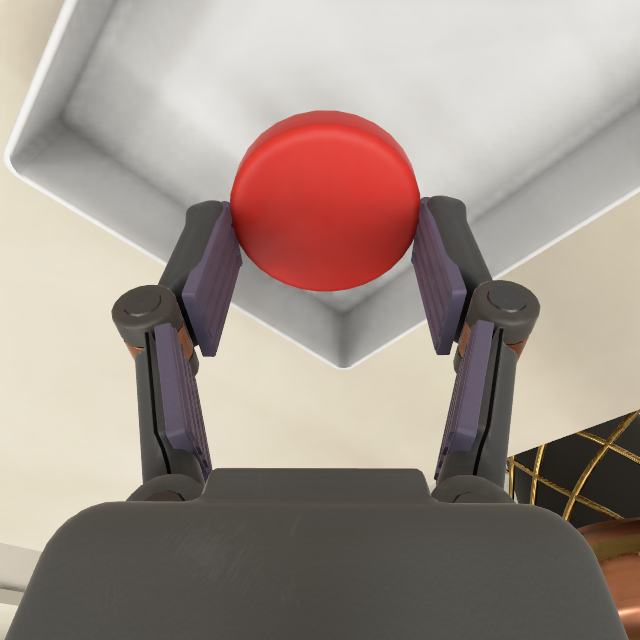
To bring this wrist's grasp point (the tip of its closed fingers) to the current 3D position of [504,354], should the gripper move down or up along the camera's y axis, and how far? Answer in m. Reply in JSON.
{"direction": "down", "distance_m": 0.028}

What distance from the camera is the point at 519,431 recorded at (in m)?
0.38

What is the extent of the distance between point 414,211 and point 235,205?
5.4 centimetres

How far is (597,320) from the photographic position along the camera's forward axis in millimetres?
281

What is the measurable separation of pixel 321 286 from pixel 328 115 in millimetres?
56

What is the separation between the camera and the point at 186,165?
0.21 metres

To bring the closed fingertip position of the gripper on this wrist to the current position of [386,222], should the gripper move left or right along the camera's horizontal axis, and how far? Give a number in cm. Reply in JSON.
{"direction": "right", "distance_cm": 1.9}

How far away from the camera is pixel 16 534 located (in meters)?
0.60

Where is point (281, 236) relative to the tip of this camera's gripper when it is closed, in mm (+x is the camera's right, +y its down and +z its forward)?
(-14, -6, 4)

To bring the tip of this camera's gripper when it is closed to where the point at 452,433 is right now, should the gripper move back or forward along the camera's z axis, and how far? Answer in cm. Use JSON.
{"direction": "back", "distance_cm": 5.5}

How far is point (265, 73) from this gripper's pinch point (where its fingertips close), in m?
0.09

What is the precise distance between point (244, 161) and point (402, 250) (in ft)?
0.19

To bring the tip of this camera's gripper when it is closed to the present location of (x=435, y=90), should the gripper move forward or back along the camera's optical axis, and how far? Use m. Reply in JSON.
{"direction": "forward", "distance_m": 0.045}

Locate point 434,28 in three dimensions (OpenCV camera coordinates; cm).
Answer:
(4.3, -11.0, 16.4)

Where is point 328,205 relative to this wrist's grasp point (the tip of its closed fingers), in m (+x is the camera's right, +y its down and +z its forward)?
(0.001, -0.014, -0.004)

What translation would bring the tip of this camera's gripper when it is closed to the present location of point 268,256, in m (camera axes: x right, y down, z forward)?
(-0.019, 0.000, 0.010)

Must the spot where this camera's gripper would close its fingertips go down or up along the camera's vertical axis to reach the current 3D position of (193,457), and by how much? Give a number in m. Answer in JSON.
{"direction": "down", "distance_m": 0.048}

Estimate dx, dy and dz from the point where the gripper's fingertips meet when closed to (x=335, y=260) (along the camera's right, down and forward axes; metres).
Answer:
(0.004, 0.001, 0.011)

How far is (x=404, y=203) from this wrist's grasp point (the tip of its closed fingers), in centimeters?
2.8

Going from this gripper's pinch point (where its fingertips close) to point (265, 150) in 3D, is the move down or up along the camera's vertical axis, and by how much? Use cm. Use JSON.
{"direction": "up", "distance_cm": 2.6}
